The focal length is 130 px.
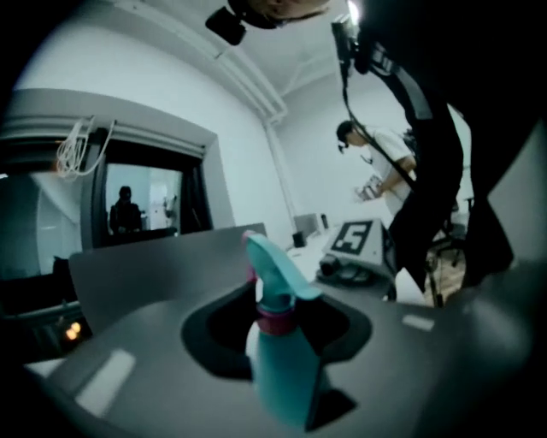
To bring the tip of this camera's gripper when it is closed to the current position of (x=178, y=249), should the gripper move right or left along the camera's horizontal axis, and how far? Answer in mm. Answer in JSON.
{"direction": "left", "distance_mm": 303}

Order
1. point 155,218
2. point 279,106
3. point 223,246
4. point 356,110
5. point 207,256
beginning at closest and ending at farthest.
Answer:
point 207,256 < point 223,246 < point 155,218 < point 356,110 < point 279,106

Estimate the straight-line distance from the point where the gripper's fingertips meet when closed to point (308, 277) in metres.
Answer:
0.38

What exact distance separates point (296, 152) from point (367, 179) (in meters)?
1.19

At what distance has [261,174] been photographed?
1.37 metres

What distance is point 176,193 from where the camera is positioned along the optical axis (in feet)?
3.10

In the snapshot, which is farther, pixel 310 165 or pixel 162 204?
pixel 310 165

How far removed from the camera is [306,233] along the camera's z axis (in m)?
1.22

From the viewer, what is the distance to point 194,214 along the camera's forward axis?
942 millimetres

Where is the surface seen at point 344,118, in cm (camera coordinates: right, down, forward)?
(109.6, -158.5, 158.9)

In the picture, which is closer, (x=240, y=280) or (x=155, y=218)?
(x=240, y=280)

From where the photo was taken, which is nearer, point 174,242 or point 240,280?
point 174,242

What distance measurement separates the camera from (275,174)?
5.683 ft

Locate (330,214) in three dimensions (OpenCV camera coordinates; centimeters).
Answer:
(85.0, -6.5, 187.6)

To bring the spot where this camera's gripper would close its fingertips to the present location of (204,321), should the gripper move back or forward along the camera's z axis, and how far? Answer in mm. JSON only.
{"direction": "back", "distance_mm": 62}

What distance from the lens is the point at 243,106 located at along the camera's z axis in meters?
1.44

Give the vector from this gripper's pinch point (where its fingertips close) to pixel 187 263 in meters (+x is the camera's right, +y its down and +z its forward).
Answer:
(-0.281, 0.087, 0.239)

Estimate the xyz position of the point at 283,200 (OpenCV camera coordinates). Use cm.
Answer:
(11.7, -24.2, 171.8)

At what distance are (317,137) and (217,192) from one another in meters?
1.84

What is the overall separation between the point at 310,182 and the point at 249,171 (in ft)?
3.81

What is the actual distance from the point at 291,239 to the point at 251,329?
4.618 feet

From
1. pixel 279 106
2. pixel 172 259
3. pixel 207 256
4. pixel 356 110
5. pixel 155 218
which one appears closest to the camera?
pixel 172 259

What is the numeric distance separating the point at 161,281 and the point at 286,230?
1357 millimetres

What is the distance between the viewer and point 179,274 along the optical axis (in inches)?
12.58

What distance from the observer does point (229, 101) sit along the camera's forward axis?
1.15 meters

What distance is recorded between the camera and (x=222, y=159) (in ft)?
2.81

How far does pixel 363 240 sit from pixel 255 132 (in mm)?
1898
